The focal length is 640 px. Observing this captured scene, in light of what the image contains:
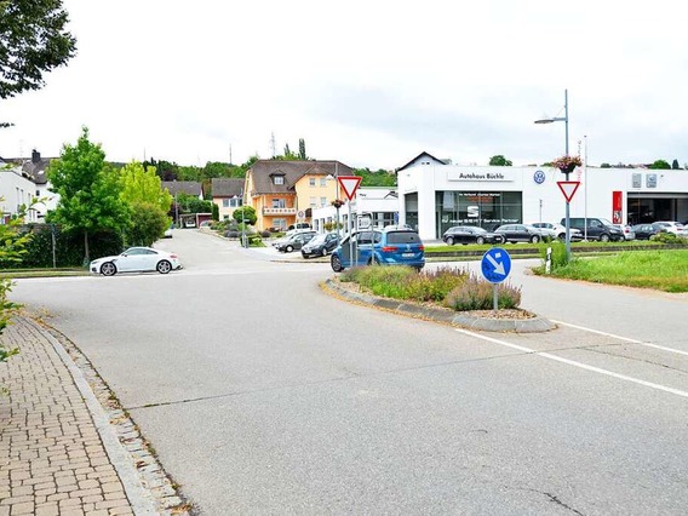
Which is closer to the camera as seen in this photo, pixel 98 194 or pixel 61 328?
pixel 61 328

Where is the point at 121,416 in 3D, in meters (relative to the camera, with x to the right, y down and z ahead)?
(-2.16, 1.53, 6.19)

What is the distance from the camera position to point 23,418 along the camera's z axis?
5.81 meters

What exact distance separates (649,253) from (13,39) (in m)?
23.8

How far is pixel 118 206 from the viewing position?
3598cm

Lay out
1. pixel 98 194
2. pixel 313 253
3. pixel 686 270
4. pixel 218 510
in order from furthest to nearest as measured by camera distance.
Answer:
1. pixel 313 253
2. pixel 98 194
3. pixel 686 270
4. pixel 218 510

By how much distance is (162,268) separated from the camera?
32.2m

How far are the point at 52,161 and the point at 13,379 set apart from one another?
1187 inches

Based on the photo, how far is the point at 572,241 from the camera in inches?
1812

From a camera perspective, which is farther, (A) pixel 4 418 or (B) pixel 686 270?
(B) pixel 686 270

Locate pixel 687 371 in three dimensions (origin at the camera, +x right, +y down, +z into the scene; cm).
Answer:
(407, 134, 769)

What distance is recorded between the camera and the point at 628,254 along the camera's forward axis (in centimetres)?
2610

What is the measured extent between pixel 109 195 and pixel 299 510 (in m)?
34.5

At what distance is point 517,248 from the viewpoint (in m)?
39.1

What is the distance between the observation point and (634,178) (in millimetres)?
60901

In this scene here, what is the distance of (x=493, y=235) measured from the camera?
1863 inches

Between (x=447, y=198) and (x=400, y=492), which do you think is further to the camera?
(x=447, y=198)

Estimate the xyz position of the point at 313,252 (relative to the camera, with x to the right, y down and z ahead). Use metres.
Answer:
(-2.00, -0.35, 41.44)

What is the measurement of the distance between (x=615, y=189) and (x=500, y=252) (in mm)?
54848

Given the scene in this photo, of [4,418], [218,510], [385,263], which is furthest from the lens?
[385,263]

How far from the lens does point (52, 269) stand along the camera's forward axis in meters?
35.4

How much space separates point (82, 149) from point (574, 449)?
35.2 metres

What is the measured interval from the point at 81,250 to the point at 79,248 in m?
0.15
